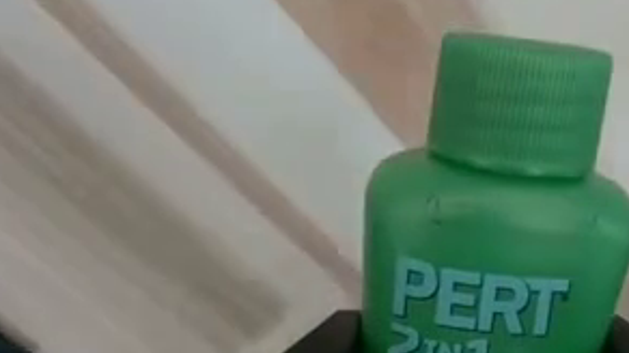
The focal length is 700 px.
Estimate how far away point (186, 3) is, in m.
0.176
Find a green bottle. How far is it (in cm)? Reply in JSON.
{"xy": [500, 233], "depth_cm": 8.1}
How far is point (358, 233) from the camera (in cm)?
21.5
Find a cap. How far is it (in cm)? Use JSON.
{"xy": [520, 87], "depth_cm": 8.2}
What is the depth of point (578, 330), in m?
0.087
